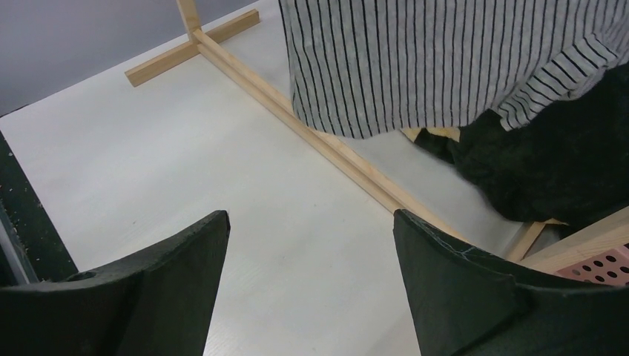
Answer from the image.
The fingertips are 25 centimetres off the table.
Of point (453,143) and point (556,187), point (453,143) is lower.
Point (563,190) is 9 centimetres above the table.
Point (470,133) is 8 centimetres above the table.
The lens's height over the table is 39 centimetres.
